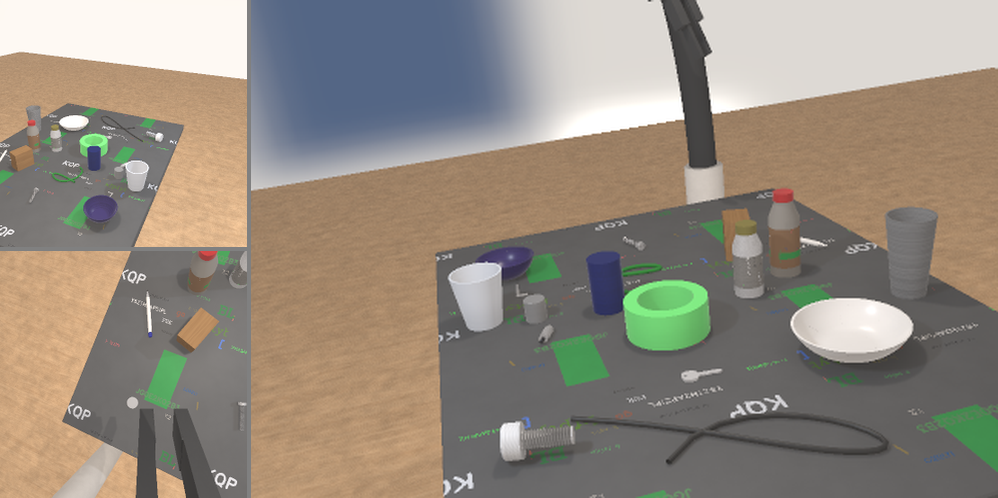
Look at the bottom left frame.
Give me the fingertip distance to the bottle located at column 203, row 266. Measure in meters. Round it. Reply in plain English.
Distance from the claw tips to the bottle located at column 203, row 266 is estimated at 0.30 meters.
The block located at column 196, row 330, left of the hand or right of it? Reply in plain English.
To center on the block located at column 196, row 330, the arm must translate right.
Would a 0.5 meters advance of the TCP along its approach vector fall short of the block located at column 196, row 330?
no
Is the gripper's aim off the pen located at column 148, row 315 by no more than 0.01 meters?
no
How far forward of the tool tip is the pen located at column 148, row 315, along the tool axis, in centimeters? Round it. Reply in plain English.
The remaining forward travel before the fingers are even with the pen located at column 148, row 315 is 34 centimeters.
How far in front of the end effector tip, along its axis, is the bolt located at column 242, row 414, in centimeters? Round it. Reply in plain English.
In the gripper's forward direction, the gap from the tips to the bolt located at column 242, row 414 measures 23 centimeters.
